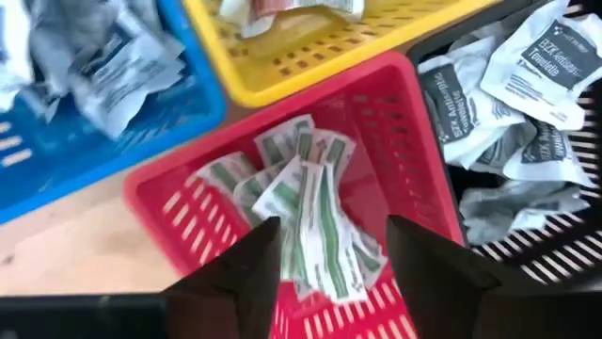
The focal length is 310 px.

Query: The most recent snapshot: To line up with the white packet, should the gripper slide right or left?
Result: right
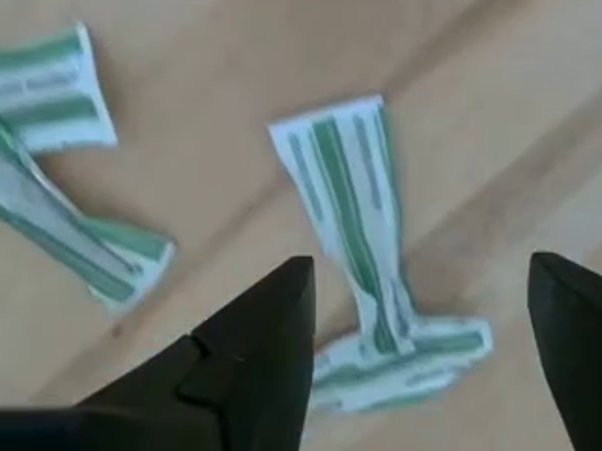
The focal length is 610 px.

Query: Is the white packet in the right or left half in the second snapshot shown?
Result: left
